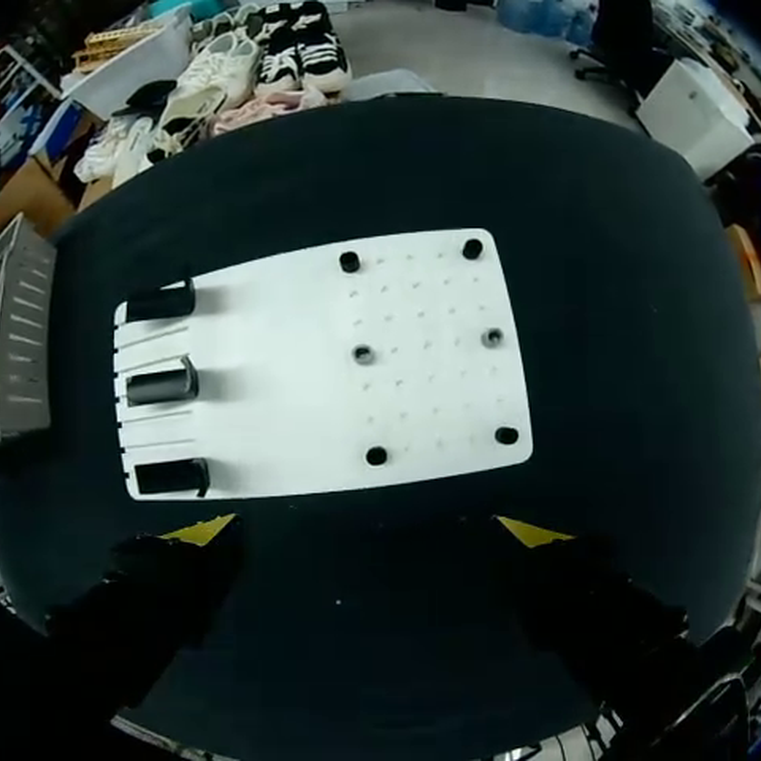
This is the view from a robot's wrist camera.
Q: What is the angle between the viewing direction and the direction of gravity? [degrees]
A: 5
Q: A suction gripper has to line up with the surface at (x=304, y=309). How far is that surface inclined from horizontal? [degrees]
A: 0
